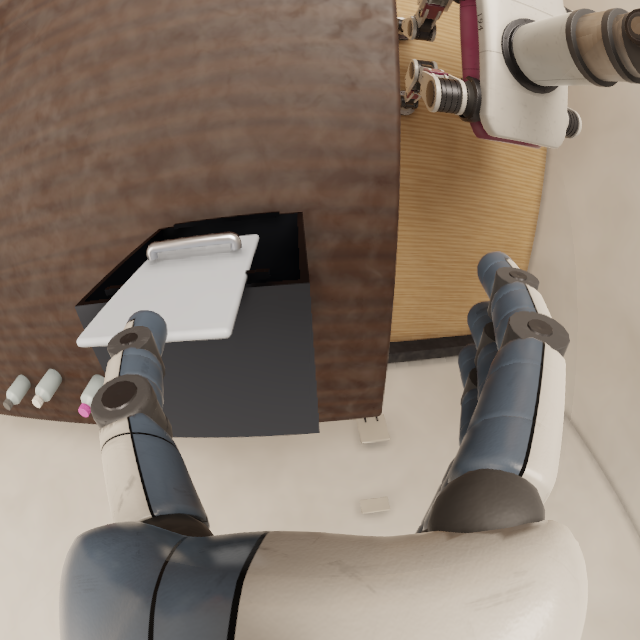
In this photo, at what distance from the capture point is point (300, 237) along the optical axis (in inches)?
15.07

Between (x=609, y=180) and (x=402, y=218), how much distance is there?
863mm

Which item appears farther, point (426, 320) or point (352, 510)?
point (426, 320)

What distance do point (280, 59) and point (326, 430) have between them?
1182mm

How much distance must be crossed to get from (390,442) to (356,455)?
142 millimetres

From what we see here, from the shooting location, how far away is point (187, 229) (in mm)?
485

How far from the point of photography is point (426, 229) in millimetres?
1282

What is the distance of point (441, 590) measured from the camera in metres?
0.024

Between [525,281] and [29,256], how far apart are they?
2.520 ft

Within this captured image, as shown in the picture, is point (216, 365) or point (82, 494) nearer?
point (216, 365)

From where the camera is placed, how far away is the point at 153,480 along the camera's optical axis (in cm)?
6.1

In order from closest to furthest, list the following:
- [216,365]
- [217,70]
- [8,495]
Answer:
[216,365] < [217,70] < [8,495]

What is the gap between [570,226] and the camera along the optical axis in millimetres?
1054

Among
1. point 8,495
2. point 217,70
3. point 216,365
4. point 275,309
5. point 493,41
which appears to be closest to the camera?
point 275,309

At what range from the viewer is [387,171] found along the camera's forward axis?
46.8 centimetres

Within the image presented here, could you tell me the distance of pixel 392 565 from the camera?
2.8 cm

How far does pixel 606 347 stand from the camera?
2.987 feet

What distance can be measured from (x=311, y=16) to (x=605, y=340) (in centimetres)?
134.9

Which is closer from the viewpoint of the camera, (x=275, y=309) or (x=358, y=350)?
(x=275, y=309)

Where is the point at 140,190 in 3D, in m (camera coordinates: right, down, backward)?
(-0.290, -0.210, -0.448)

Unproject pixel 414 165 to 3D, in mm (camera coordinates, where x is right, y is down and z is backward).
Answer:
(365, -597, -1136)

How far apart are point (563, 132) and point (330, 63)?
2.126ft

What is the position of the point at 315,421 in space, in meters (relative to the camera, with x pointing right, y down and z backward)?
(-0.005, 0.119, -0.371)
